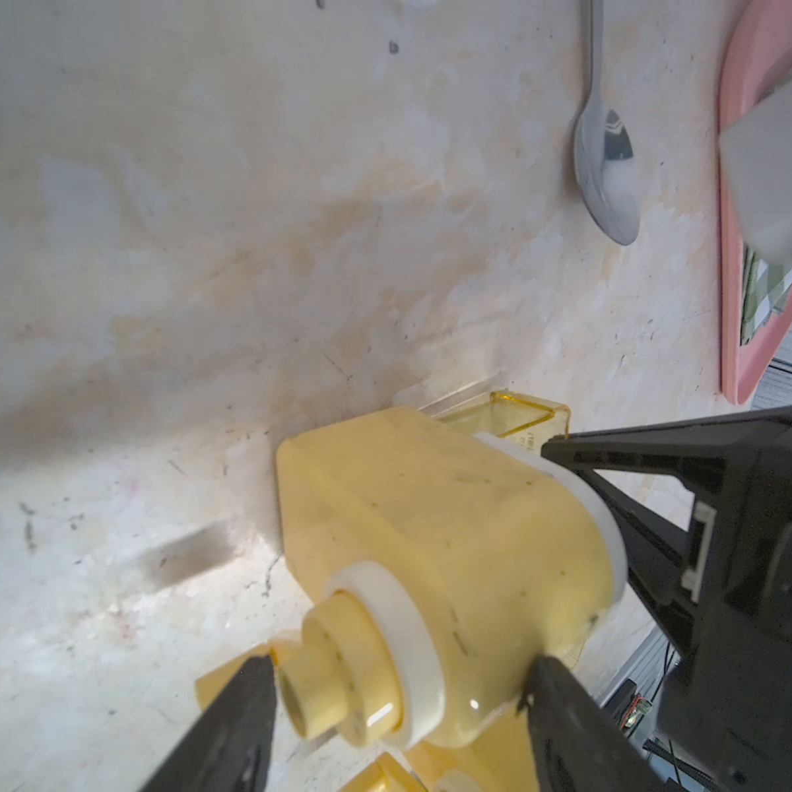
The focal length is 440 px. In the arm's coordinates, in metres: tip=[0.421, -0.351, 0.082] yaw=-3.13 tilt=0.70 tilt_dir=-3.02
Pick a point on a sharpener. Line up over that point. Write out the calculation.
Sharpener: pixel (438, 542)
Spot straight below the gripper: (381, 658)
Error right in the picture ≈ 0.012 m
Error up in the picture ≈ 0.025 m
Picture right, in the arm's axes = (cos(yaw), sin(yaw)) = (cos(-3.13), sin(-3.13)) = (-1.000, -0.012)
Picture up, in the arm's axes = (-sin(yaw), cos(yaw)) = (0.012, -1.000)
Move = error right × picture right + error up × picture up = 0.012 × (-1.000, -0.012) + 0.025 × (0.012, -1.000) = (-0.012, -0.025) m
New position = tip + move = (0.421, -0.351) + (-0.012, -0.025) = (0.409, -0.376) m
Distance to move = √((-0.012)² + (-0.025)²) = 0.028 m
Lined up to begin with (within 0.02 m)? 0.028 ≥ 0.02, so no
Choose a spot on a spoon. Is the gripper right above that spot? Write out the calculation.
Spoon: pixel (606, 171)
Spot straight below the gripper: (381, 658)
Error right in the picture ≈ 0.154 m
Error up in the picture ≈ 0.096 m
Picture right, in the arm's axes = (cos(yaw), sin(yaw)) = (cos(-3.13), sin(-3.13)) = (-1.000, -0.012)
Picture up, in the arm's axes = (-sin(yaw), cos(yaw)) = (0.012, -1.000)
Move = error right × picture right + error up × picture up = 0.154 × (-1.000, -0.012) + 0.096 × (0.012, -1.000) = (-0.153, -0.098) m
New position = tip + move = (0.421, -0.351) + (-0.153, -0.098) = (0.268, -0.449) m
Distance to move = √((-0.153)² + (-0.098)²) = 0.182 m
Lined up (within 0.02 m)? 0.182 ≥ 0.02, so no
